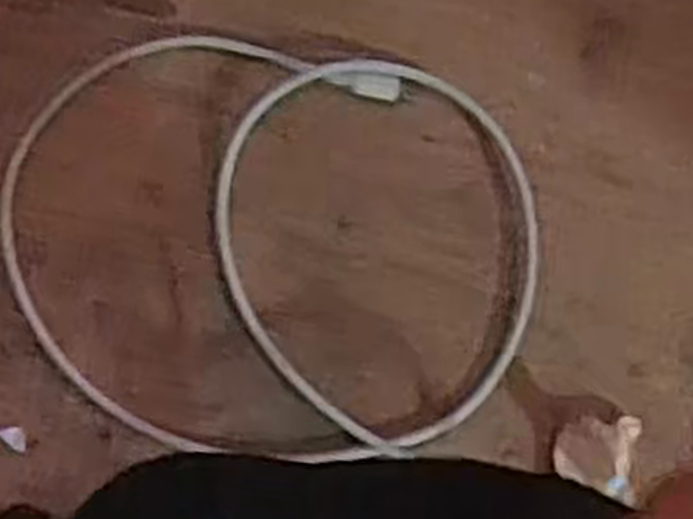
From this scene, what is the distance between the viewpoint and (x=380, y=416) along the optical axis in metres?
0.461

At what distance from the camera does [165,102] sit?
1.541 feet

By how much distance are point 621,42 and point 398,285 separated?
0.137 meters

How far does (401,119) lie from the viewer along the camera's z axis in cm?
47.6

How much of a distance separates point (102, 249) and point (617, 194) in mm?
203

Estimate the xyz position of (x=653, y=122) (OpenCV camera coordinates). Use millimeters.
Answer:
(123, -55, 494)

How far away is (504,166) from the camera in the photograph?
18.80 inches

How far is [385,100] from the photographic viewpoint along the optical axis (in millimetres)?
476

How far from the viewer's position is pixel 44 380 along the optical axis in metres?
0.449

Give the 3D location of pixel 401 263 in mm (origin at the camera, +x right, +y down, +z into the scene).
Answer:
(21, 1, 471)

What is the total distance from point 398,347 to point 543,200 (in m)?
0.081

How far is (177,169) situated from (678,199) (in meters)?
0.199

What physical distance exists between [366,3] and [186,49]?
2.90 inches

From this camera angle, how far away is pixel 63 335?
1.480ft

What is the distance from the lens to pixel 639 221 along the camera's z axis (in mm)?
486

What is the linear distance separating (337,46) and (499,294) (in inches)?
4.59

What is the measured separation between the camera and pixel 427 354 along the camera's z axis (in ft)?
1.535

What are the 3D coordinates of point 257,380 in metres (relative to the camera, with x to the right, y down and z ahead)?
(-0.034, 0.046, 0.456)
